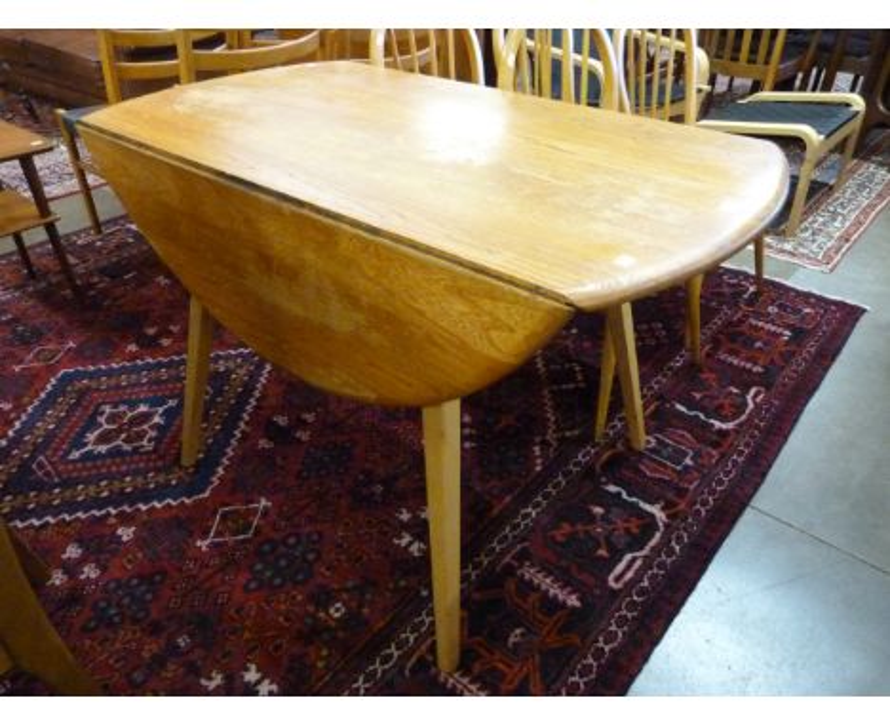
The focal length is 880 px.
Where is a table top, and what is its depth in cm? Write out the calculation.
Position in the image: (476, 172)
Endpoints: (94, 115), (761, 223)
Span in the image = sqrt((761 - 94)^2 + (223 - 115)^2) = 676 px
Real span: about 103.5 cm
Distance from the camera = focal length * real span / span in the image = 880 * 103.5 / 676 = 134.7 cm
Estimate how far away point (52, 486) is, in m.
1.86
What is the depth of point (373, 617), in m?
1.58
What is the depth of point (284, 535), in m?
1.74
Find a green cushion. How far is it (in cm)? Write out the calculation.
Position in the image: (788, 115)
Endpoints: (710, 113), (854, 117)
Span in the image = sqrt((854 - 710)^2 + (117 - 113)^2) = 144 px
Real span: about 47.7 cm
Distance from the camera = focal length * real span / span in the image = 880 * 47.7 / 144 = 291.5 cm
